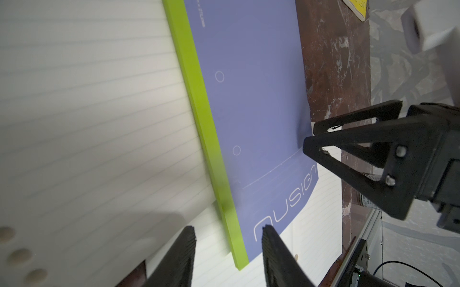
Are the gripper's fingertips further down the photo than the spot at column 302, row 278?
no
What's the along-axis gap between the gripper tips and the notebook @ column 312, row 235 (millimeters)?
78
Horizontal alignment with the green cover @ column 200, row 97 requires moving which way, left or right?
left
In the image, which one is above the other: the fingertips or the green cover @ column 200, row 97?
the green cover @ column 200, row 97
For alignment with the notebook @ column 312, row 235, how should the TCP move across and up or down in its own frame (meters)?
0.112 to the right and 0.114 down
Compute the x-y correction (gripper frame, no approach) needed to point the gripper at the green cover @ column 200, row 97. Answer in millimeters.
18 to the left and 67 up
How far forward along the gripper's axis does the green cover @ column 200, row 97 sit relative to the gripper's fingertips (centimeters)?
3.9
